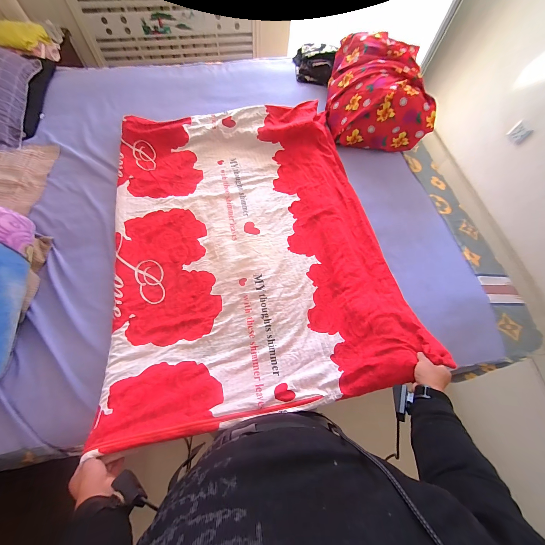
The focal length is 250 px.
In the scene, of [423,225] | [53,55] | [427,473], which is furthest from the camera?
[53,55]

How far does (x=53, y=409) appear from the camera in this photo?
730 millimetres

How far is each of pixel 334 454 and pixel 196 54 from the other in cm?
270.2

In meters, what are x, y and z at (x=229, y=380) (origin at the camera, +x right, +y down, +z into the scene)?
(-0.127, 0.315, 0.706)

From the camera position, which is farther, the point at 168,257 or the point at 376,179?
the point at 376,179

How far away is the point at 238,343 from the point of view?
772 millimetres

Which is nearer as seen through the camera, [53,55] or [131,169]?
[131,169]

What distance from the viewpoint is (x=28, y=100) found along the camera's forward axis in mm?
1183

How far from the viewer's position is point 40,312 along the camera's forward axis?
784 millimetres

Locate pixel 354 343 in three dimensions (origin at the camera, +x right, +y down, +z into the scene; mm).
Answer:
(240, 209, 723)

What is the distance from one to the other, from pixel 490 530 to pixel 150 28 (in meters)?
2.742

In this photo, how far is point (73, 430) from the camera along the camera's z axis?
0.738m

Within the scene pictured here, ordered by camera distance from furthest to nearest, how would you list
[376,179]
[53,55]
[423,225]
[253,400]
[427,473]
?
[53,55] → [376,179] → [423,225] → [253,400] → [427,473]

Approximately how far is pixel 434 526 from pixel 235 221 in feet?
2.911

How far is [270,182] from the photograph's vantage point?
1042 mm

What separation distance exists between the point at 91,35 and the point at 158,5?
522 millimetres

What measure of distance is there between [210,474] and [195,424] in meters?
0.389

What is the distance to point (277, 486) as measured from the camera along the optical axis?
0.254 m

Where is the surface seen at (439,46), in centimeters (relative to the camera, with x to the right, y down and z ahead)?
(118.1, -160.3, 178.0)

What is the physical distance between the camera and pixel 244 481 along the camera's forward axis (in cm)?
26.4

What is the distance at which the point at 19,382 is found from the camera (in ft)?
2.343

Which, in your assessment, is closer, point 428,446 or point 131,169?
point 428,446

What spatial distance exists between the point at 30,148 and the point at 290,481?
1.595m
